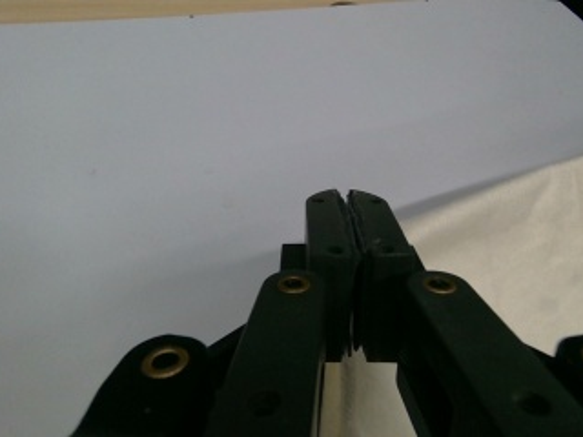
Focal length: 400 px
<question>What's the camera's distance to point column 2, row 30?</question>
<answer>~8.9 in</answer>
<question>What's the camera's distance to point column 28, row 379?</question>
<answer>~5.7 in</answer>
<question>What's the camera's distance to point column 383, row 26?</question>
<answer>~11.9 in</answer>
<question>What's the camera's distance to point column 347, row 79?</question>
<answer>~10.3 in</answer>
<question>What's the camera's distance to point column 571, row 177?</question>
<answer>~10.2 in</answer>
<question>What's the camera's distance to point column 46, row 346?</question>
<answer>~5.9 in</answer>
